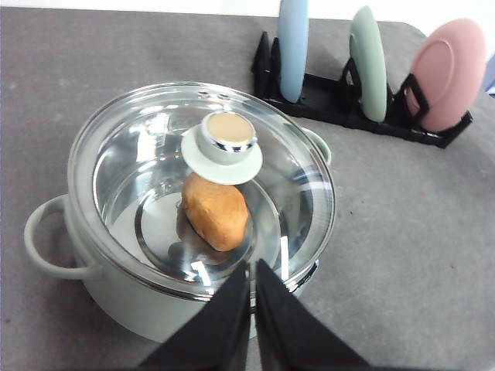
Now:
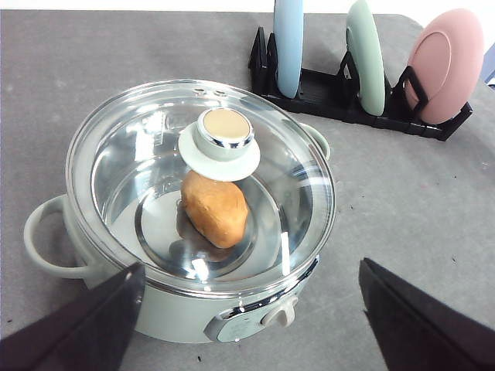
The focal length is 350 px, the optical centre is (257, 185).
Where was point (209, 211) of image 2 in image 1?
[209, 214]
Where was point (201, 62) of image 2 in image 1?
[204, 64]
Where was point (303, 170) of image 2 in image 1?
[304, 174]
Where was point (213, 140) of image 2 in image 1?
[215, 143]
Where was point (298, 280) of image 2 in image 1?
[297, 285]
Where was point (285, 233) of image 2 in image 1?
[285, 238]
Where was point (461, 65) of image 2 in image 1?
[463, 73]
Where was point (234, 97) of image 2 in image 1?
[238, 100]
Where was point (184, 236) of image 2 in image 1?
[183, 238]
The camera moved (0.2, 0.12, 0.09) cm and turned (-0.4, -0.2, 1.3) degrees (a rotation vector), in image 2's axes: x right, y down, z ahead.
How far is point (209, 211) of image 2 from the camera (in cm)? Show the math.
Same point in image 1: (209, 214)
Lens distortion: small
With the camera's turn undone = (209, 214) rotated by (0.4, 0.2, -1.3) degrees = (211, 213)
Disparity in x = 211 - 209 = 2 px, too small to triangulate
Depth ≈ 34.8 cm
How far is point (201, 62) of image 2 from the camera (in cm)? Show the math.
Same point in image 1: (204, 64)
Lens distortion: small
With the camera's turn undone = (204, 64) rotated by (0.4, 0.2, -1.3) degrees = (202, 63)
Disparity in x = 202 - 201 = 1 px, too small to triangulate
Depth ≈ 66.3 cm
